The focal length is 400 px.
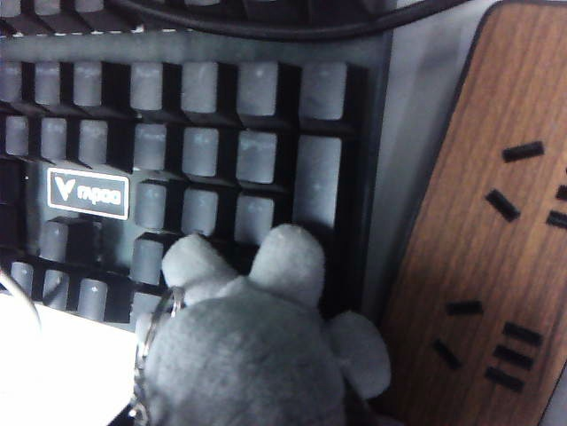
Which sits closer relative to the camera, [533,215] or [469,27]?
[533,215]

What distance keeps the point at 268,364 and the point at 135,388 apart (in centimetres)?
3.0

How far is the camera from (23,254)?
174 millimetres

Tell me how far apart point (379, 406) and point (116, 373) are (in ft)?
0.437

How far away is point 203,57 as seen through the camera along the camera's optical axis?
13.5 cm

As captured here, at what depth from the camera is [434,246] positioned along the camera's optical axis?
0.356 ft

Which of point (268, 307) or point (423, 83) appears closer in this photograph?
point (268, 307)

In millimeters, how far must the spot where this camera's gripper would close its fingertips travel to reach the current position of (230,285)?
20

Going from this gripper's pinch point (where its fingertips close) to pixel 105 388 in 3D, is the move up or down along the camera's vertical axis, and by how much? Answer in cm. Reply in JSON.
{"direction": "down", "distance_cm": 4.8}

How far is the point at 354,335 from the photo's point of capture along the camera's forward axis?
3.97 inches

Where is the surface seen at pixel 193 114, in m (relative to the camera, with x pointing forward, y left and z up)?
(0.122, 0.029, 0.029)

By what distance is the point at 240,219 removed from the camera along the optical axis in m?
0.123

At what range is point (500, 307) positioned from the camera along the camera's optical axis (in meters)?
0.102

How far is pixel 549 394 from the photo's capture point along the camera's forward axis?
0.098 meters

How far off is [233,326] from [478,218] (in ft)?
0.219

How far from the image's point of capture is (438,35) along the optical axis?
0.125 m

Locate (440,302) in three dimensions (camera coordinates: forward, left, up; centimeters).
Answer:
(10.9, -4.1, -2.4)

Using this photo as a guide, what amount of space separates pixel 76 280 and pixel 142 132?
6.5cm

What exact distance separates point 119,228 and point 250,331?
0.097 metres

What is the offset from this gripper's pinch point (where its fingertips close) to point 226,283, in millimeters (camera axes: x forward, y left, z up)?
(13, 8, 18)

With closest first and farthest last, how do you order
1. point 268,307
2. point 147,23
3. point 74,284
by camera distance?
point 268,307, point 147,23, point 74,284

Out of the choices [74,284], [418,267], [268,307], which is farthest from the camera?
[74,284]

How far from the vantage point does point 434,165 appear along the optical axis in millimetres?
108

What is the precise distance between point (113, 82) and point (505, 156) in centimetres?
12.0

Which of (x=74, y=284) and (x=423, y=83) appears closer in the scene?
(x=423, y=83)

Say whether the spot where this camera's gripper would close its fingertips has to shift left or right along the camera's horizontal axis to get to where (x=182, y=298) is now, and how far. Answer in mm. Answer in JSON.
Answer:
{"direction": "left", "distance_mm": 19}

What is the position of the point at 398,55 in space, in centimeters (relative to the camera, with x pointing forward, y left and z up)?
(13.0, -3.5, 5.0)
